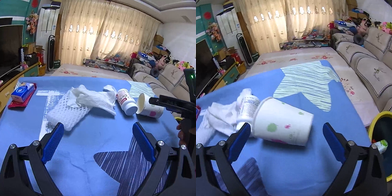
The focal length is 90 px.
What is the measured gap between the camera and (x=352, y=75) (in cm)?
109.1

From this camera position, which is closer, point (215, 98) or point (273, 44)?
point (215, 98)

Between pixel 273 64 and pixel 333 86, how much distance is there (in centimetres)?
157.8

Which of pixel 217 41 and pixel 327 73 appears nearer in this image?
pixel 327 73

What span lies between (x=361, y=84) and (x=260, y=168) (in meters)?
1.28

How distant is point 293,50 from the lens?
6.634 ft

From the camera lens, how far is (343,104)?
19.3cm

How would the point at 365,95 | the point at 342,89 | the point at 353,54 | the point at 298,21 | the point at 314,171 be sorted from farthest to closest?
1. the point at 298,21
2. the point at 353,54
3. the point at 365,95
4. the point at 342,89
5. the point at 314,171

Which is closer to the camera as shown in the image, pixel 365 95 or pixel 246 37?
pixel 365 95

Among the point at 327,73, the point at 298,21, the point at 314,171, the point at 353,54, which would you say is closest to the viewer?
the point at 314,171

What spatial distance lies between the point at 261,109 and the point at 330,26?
265.1cm

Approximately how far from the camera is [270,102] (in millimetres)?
148

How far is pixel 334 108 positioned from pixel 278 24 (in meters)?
2.71

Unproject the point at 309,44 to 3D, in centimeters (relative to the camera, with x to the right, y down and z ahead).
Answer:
(40.8, -129.5, 199.2)

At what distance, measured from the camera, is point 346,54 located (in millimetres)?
1229

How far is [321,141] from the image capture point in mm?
149

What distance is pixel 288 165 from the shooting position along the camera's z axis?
0.13 m

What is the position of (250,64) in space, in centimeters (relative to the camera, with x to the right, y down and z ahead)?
(-110.4, -88.1, 210.5)

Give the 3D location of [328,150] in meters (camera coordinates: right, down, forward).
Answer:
(0.062, 0.090, 0.136)

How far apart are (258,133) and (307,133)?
7.6cm

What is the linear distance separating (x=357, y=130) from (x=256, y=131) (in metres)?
0.19

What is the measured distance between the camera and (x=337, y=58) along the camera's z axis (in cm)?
147.2

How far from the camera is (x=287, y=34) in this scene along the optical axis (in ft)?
7.14
